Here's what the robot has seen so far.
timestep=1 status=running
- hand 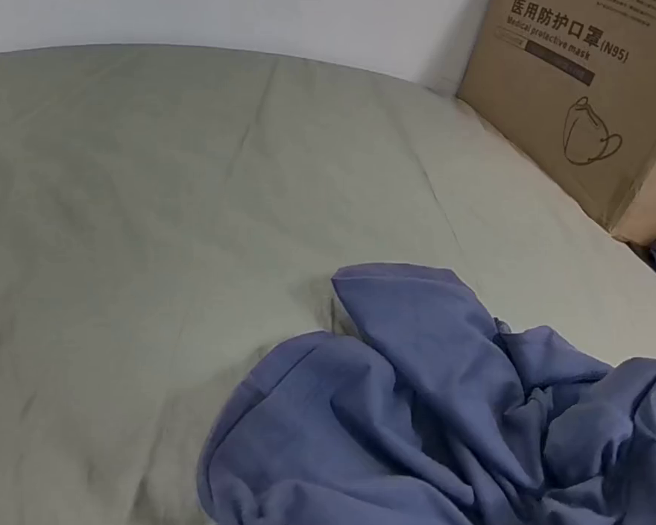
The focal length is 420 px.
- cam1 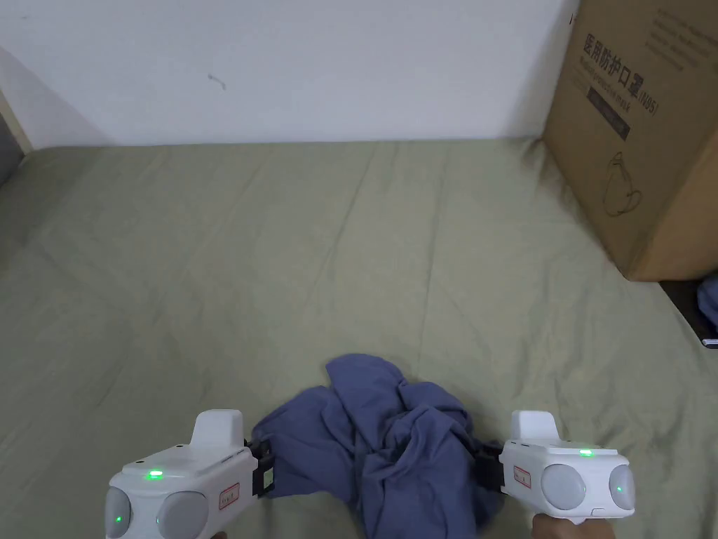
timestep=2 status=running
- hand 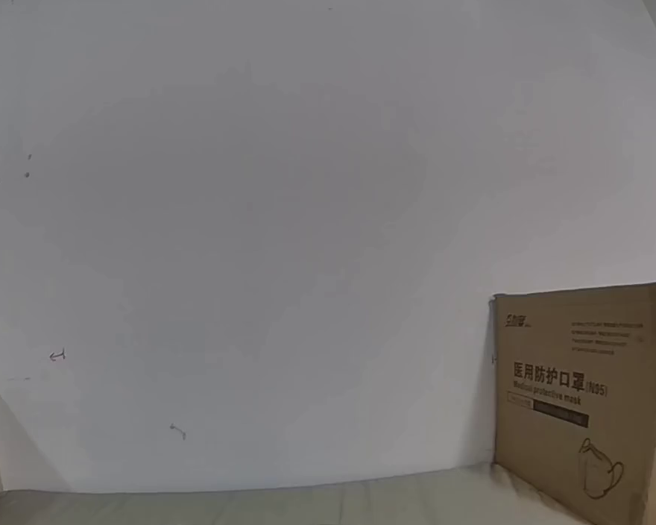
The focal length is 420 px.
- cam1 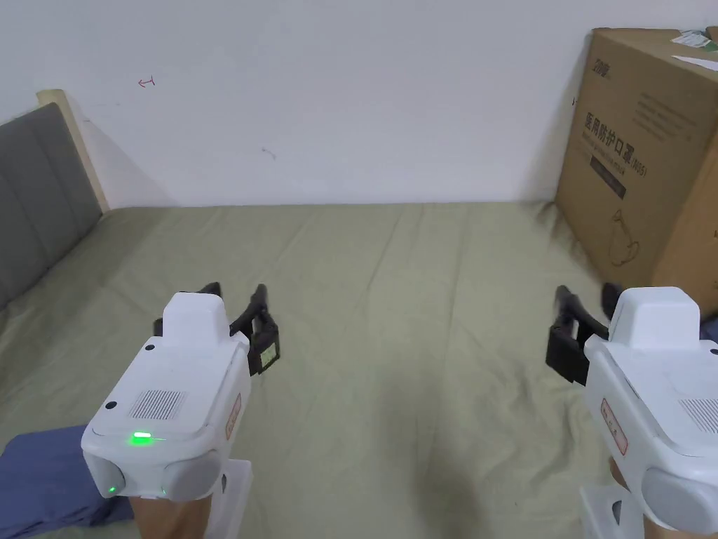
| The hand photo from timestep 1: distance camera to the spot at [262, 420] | 0.173 metres. |
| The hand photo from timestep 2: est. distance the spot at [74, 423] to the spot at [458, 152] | 1.382 metres. |
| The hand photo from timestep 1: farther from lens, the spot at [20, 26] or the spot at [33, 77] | The spot at [20, 26]. |
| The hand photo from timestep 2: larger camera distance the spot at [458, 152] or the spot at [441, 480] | The spot at [458, 152]. |
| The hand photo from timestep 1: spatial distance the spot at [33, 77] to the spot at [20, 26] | 0.332 metres. |
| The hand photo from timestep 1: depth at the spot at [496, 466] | 0.184 metres. |
